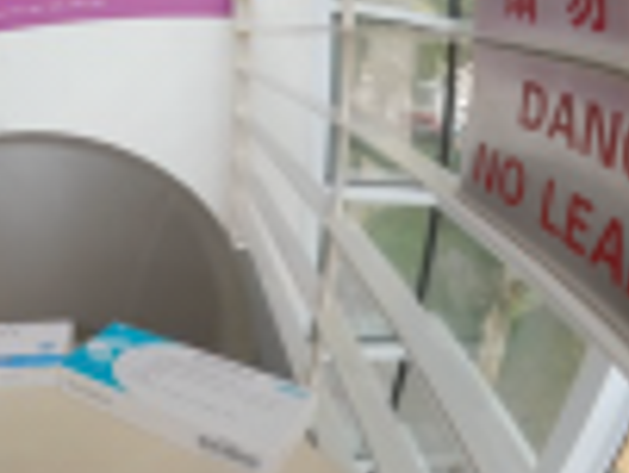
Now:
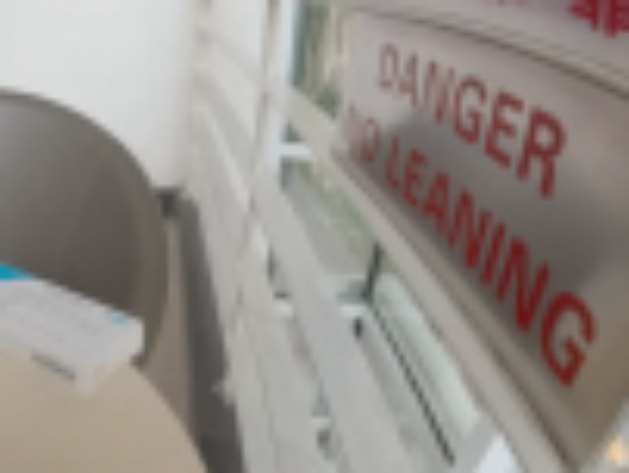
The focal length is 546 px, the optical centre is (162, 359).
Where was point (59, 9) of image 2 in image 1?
[93, 52]
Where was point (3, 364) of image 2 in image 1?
[155, 446]
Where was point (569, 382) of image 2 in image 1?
out of view
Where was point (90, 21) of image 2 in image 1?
[126, 64]
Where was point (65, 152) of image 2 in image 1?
[131, 198]
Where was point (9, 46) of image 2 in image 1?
[43, 92]
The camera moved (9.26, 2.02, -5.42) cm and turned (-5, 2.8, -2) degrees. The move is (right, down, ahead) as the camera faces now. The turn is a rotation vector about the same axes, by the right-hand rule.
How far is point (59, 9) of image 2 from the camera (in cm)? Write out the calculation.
Match in image 1: (93, 52)
Lens distortion: too large to triangulate
Depth: about 173.4 cm
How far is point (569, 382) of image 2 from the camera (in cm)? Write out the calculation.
Match in image 1: out of view, so can't triangulate
Depth: about 19.2 cm
